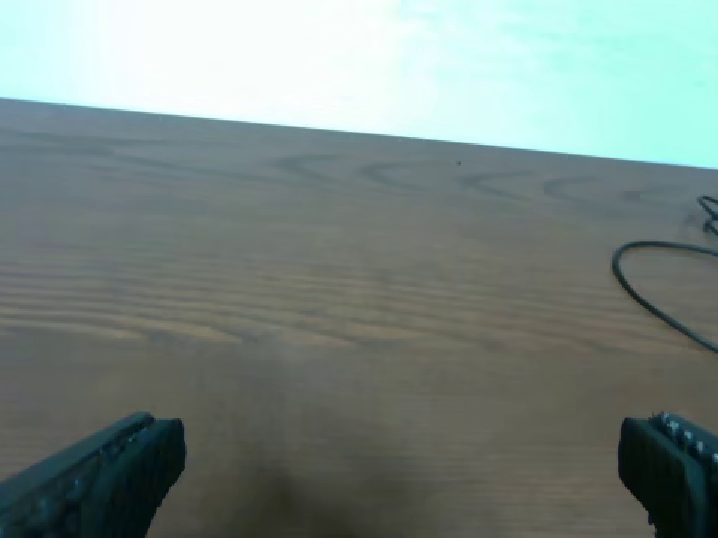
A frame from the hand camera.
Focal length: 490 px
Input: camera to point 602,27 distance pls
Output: It's roughly 53.2 centimeters from the lens.
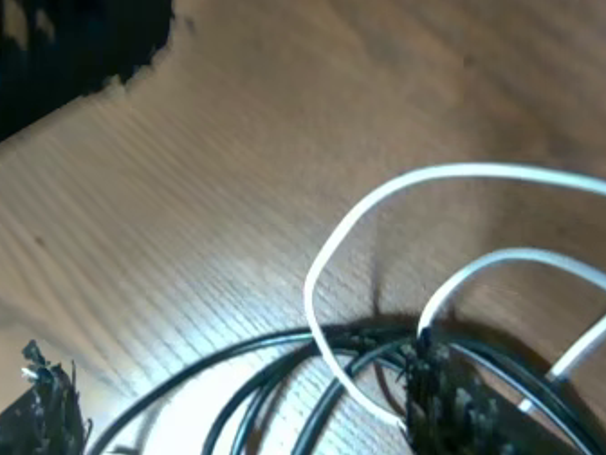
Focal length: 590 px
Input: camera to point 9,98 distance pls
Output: It's roughly 7.2 centimeters from the lens.
